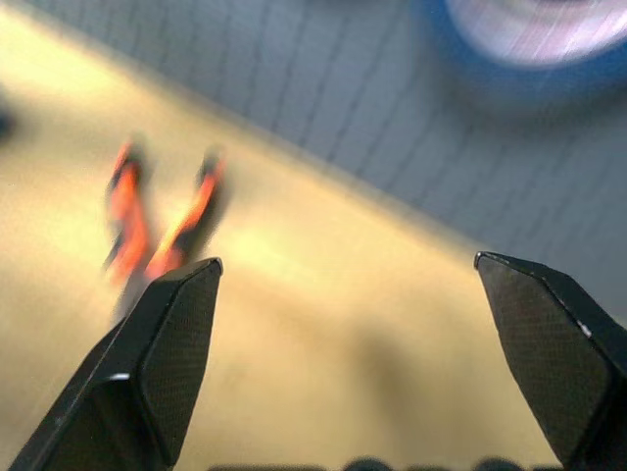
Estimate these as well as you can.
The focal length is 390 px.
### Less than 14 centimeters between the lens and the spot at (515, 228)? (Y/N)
N

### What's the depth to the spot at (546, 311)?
Somewhere near 7.5 centimeters.

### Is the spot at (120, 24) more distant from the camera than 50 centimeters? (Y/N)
N

